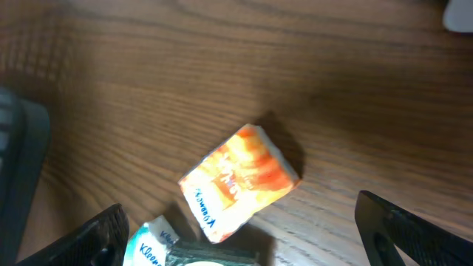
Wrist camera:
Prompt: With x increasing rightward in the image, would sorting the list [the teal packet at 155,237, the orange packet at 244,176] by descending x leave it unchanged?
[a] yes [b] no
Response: [b]

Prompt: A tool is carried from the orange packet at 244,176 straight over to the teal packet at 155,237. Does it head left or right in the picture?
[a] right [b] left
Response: [b]

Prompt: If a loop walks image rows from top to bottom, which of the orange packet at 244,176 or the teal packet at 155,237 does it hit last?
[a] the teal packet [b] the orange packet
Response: [a]

